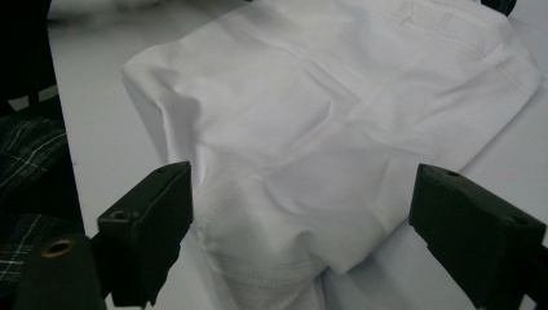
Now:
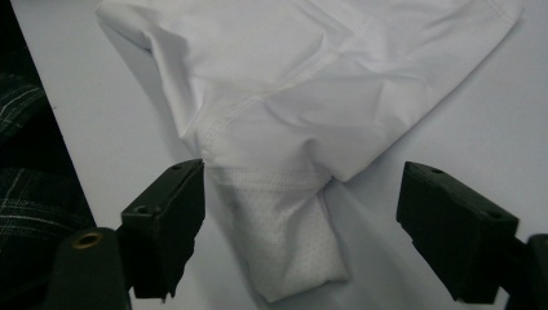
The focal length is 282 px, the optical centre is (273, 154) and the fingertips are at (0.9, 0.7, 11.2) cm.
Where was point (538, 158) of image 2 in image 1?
out of view
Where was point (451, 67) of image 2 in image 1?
[463, 142]
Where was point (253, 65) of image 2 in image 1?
[259, 133]
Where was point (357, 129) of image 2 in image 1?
[357, 214]
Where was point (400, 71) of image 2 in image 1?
[408, 144]
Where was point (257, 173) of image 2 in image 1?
[248, 266]
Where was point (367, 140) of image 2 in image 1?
[368, 226]
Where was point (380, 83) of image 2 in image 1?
[386, 159]
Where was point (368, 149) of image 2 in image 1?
[368, 237]
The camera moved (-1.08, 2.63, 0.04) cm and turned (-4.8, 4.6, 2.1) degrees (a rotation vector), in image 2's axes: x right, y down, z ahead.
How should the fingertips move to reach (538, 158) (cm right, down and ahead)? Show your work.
Same point in image 1: out of view, so can't triangulate
Depth ≈ 12.5 cm
Right of the camera ≈ 11.9 cm
Down from the camera ≈ 0.2 cm
From the fingertips = (right, down, depth) - fingertips = (11.9, 0.2, 12.5) - (0.9, 0.7, 11.2) = (11.0, -0.5, 1.3) cm
Would closing now pinch that exact spot? no
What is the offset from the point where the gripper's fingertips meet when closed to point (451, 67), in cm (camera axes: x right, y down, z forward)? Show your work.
Same point in image 1: (463, 142)
Lens distortion: small
Without the rotation = (463, 142) rotated by (4.8, -4.6, -2.1) degrees = (432, 113)
Shift in y = 113 - 67 = 46 px
Pixels from centre = 113 - 154 = -41 px
Depth = (focal length · move down - pixels from centre · move ahead) / shift = (282 · 2.63 - (-41) · 0.04) / 46 = (741.66 - (-1.64)) / 46 = 743.3 / 46 = 16.2 cm
Right of the camera = (x - centre x) · depth / focal length = (451 - 273) · 16.2 / 282 = 10.2 cm
Down from the camera = (y - centre y) · depth / focal length = (67 - 154) · 16.2 / 282 = -5.0 cm
From the fingertips = (right, down, depth) - fingertips = (10.2, -5.0, 16.2) - (0.9, 0.7, 11.2) = (9.3, -5.7, 5.0) cm
Would closing now pinch that exact spot? no
